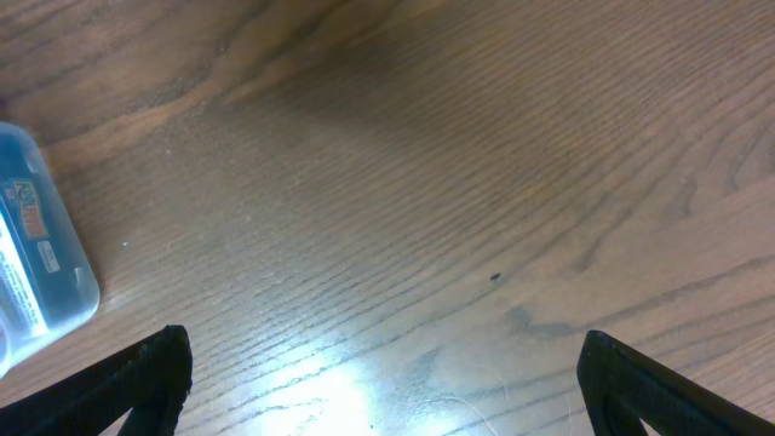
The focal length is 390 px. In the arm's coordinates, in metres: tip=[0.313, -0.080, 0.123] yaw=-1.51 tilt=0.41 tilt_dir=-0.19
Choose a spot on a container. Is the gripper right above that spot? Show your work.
Container: pixel (50, 290)
Going straight down, the gripper lands at: (359, 269)
Gap right in the picture ~ -0.150 m
Gap up in the picture ~ -0.004 m
Picture right, in the arm's axes = (cos(yaw), sin(yaw)) = (cos(-1.51), sin(-1.51)) = (0.061, -0.998)
Picture up, in the arm's axes = (-sin(yaw), cos(yaw)) = (0.998, 0.061)
Move = gap right * picture right + gap up * picture up = -0.150 * (0.061, -0.998) + (-0.004) * (0.998, 0.061) = (-0.013, 0.149) m
New position = tip + move = (0.313, -0.080) + (-0.013, 0.149) = (0.300, 0.069) m
Distance to move = sqrt((-0.013)**2 + 0.149**2) = 0.150 m
Lined up (within 0.02 m)? 0.150 >= 0.02, so no
